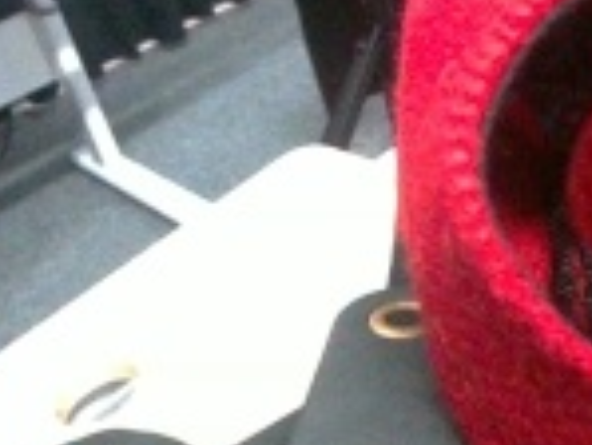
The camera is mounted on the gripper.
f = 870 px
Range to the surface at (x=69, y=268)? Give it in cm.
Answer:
177.4 centimeters
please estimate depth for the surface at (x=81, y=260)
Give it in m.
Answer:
1.790 meters
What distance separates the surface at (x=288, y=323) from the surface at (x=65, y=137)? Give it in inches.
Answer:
71.1 inches
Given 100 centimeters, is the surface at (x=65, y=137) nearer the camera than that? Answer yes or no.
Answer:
No
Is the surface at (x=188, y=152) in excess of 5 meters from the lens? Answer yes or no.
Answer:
No
